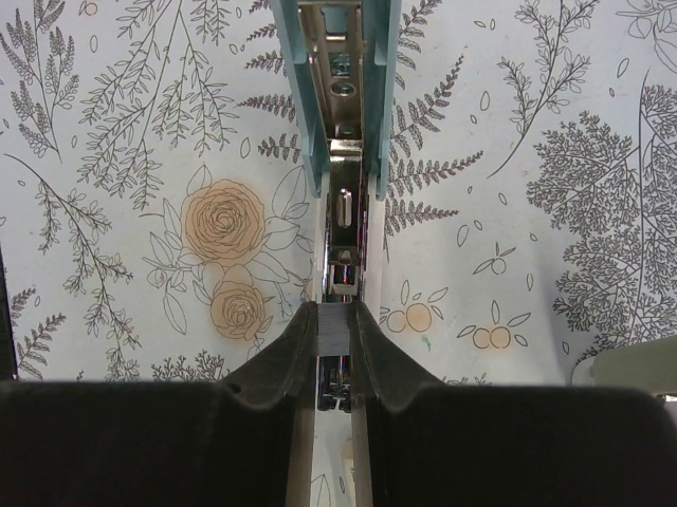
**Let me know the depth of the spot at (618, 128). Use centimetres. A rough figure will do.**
18

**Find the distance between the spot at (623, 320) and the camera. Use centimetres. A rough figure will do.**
18

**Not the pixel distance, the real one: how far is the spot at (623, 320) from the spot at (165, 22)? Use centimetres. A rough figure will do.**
25

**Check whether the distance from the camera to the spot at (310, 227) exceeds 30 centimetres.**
no

